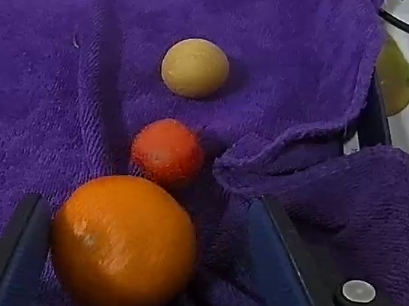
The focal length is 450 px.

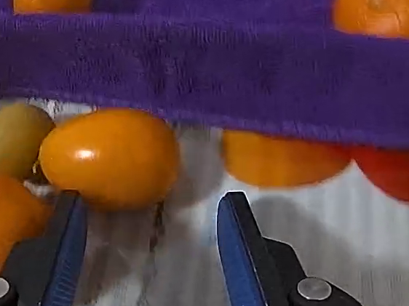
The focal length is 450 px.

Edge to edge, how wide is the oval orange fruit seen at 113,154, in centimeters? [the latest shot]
The oval orange fruit seen at 113,154 is approximately 2.8 cm in width.

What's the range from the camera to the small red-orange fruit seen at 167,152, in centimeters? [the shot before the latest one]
In camera coordinates, the small red-orange fruit seen at 167,152 has a depth of 13.9 cm.

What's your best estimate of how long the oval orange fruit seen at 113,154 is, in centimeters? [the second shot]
The actual length of the oval orange fruit seen at 113,154 is close to 4.1 cm.

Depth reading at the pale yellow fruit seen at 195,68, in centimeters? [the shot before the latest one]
The range from the camera to the pale yellow fruit seen at 195,68 is 16.5 cm.

